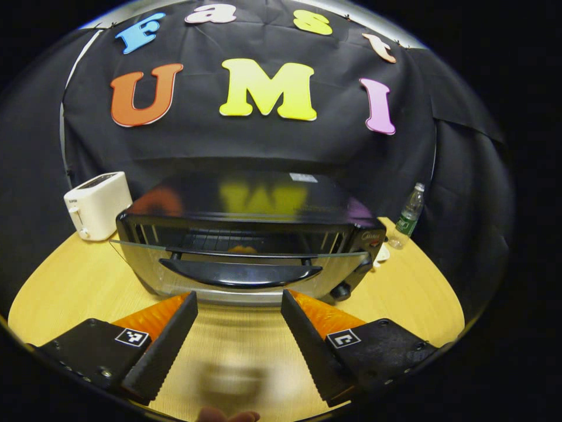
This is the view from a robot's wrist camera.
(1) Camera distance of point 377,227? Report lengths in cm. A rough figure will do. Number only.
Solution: 20
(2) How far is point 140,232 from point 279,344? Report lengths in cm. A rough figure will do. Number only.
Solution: 26
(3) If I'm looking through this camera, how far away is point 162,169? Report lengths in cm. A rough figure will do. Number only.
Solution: 55
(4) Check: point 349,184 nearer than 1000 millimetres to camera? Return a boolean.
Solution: true
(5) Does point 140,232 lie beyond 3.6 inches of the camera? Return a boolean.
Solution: true
